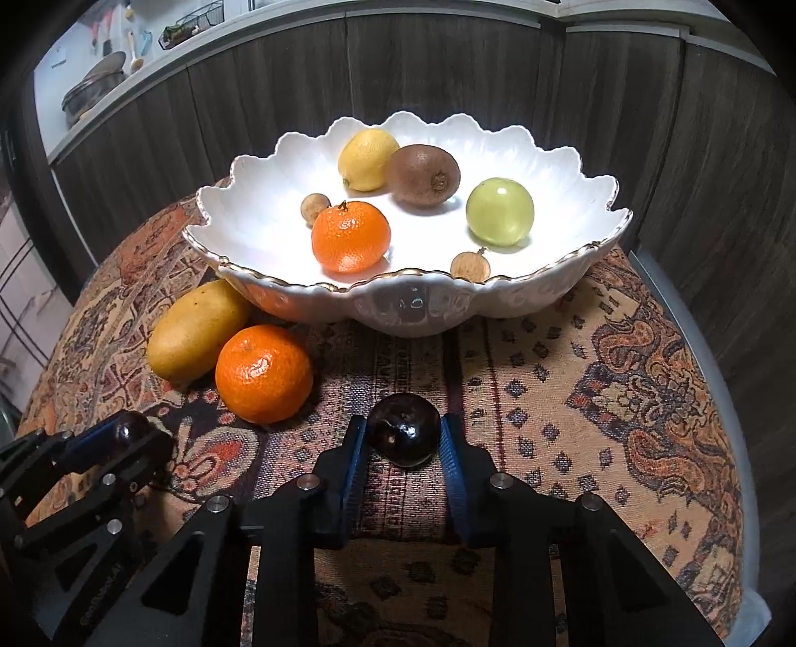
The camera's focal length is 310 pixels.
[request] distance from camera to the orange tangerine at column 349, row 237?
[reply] About 6.3 inches from the camera.
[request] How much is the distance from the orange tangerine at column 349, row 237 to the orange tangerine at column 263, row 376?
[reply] 3.5 inches
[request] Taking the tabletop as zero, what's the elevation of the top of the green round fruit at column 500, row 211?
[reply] Its top is 1.9 inches up.
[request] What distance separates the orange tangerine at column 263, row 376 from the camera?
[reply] Looks like 4.4 inches.
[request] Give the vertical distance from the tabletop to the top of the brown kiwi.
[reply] Its top is 2.2 inches up.
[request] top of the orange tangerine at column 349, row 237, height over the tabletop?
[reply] Its top is 1.7 inches up.
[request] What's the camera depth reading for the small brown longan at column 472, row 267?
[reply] It's 6.2 inches away.
